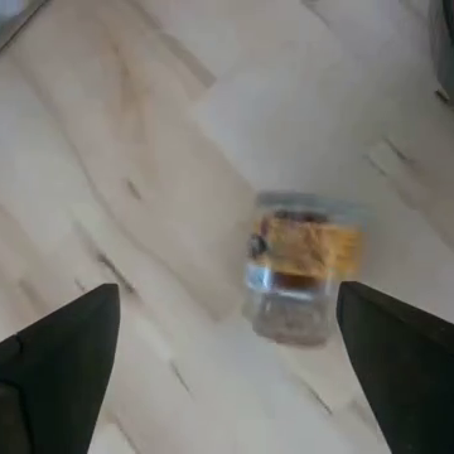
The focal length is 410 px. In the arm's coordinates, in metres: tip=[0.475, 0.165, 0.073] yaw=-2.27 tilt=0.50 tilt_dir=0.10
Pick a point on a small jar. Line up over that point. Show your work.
Small jar: pixel (294, 265)
Spot straight below the gripper: (287, 272)
Error right in the picture ~ 0.009 m
Error up in the picture ~ 0.006 m
Picture right, in the arm's axes = (cos(yaw), sin(yaw)) = (cos(-2.27), sin(-2.27)) = (-0.644, -0.765)
Picture up, in the arm's axes = (-sin(yaw), cos(yaw)) = (0.765, -0.644)
Move = error right * picture right + error up * picture up = 0.009 * (-0.644, -0.765) + 0.006 * (0.765, -0.644) = (-0.001, -0.011) m
Target = tip + move = (0.475, 0.165) + (-0.001, -0.011) = (0.474, 0.154) m
Length of the move = sqrt((-0.001)**2 + (-0.011)**2) = 0.011 m
Already lined up (within 0.02 m)? 0.011 < 0.02, so yes
